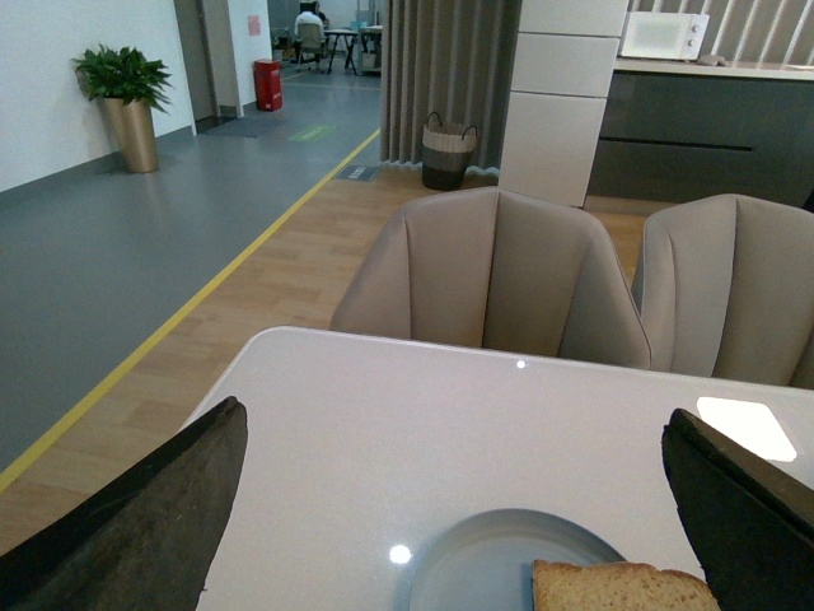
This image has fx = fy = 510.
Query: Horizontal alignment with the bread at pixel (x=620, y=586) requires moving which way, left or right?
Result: Right.
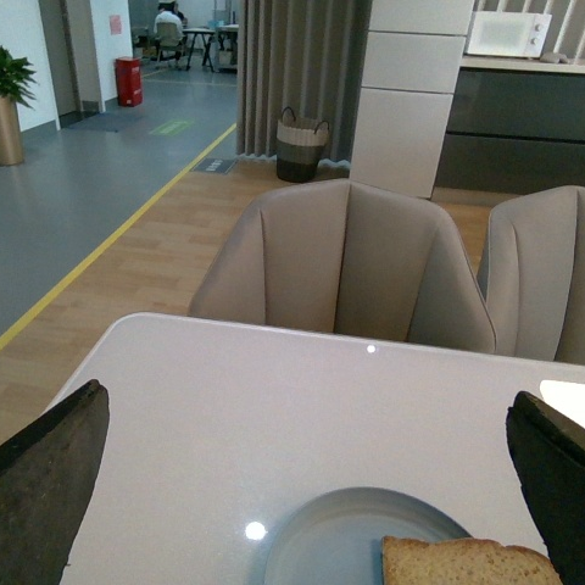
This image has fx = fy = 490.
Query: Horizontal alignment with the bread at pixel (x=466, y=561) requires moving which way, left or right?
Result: Right.
